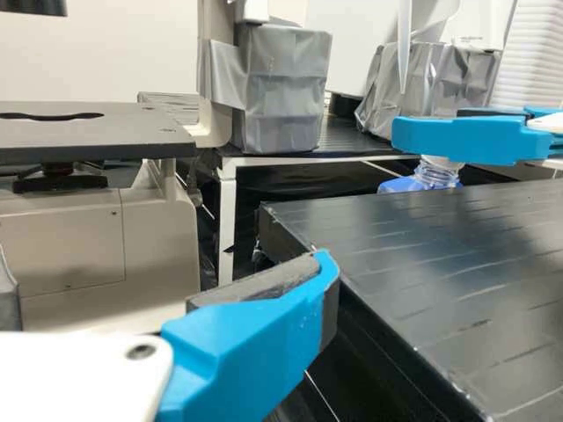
Tell me the distance between the camera and the raised black platform at pixel (440, 273). Give it in cm.
About 18.5 centimeters
Along the viewing direction, how far away is the spot at pixel (303, 192), in cm?
About 74.8 centimeters
I'm checking: the spot at pixel (376, 44) further than 40 centimeters from the camera?
Yes
The spot at pixel (179, 13) is it farther from camera than the spot at pixel (519, 50)?
Yes
Taking depth into account, what's the distance between the raised black platform at pixel (440, 273) and the spot at pixel (519, 50), in cm?
About 38.4 centimeters
distance from the spot at pixel (303, 192) to the spot at pixel (98, 58), in cm?
About 55.9 centimeters
Which is the far one, the spot at pixel (98, 58) or the spot at pixel (376, 90)?
The spot at pixel (98, 58)
